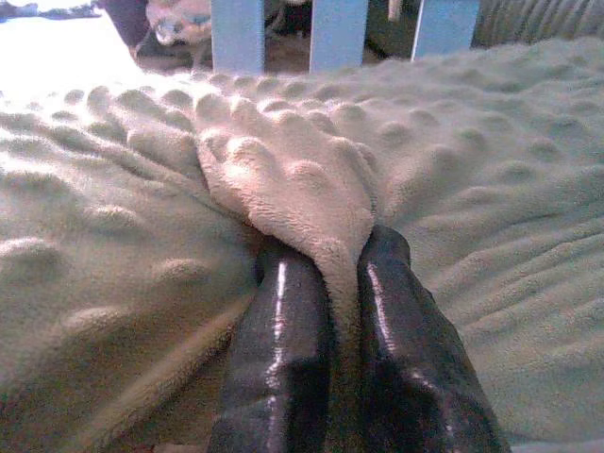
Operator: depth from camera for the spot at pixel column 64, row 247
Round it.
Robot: 3 in
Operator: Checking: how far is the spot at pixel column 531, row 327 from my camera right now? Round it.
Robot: 3 in
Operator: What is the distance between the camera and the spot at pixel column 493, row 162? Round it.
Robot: 5 in
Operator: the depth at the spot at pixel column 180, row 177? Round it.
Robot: 4 in
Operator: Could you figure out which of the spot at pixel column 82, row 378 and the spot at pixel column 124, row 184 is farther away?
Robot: The spot at pixel column 124, row 184
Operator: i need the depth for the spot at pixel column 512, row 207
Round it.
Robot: 4 in
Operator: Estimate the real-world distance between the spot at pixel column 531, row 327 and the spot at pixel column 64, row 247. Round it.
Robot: 4 in
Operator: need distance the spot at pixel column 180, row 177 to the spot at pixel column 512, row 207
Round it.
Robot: 4 in
